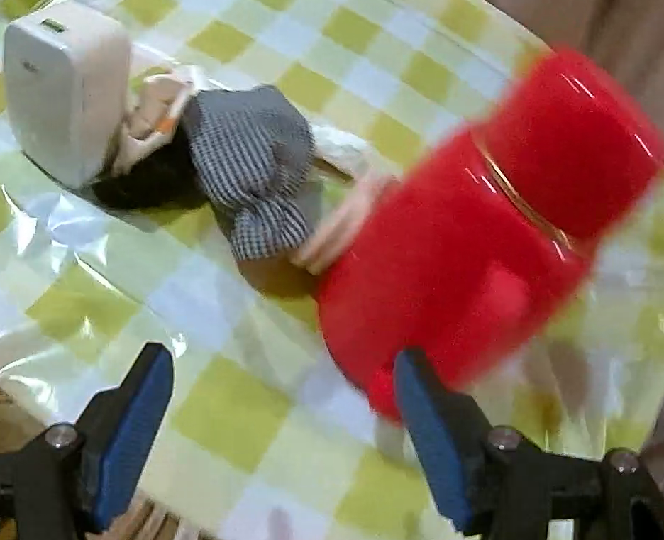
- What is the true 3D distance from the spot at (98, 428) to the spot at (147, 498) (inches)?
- 6.3 in
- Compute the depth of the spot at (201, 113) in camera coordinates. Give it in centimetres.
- 29.8 cm
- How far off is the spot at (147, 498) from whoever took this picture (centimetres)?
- 19.7 cm
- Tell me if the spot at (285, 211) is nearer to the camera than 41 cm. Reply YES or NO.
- YES
